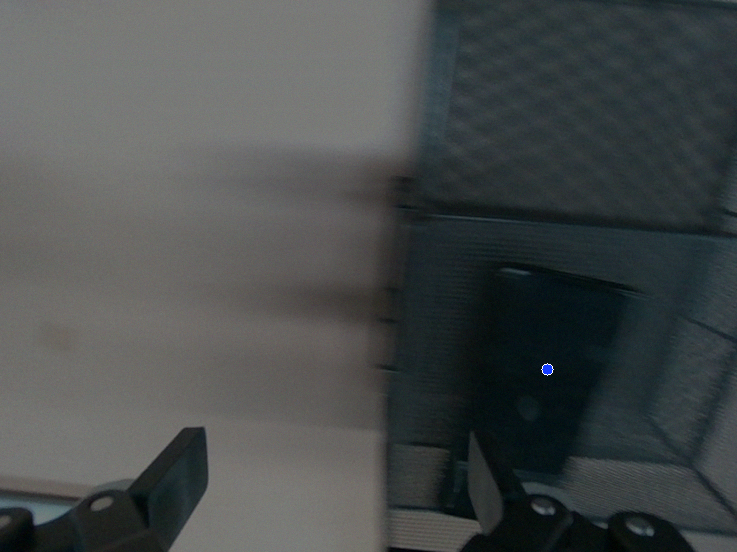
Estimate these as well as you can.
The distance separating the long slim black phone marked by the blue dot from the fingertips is 15.5 cm.
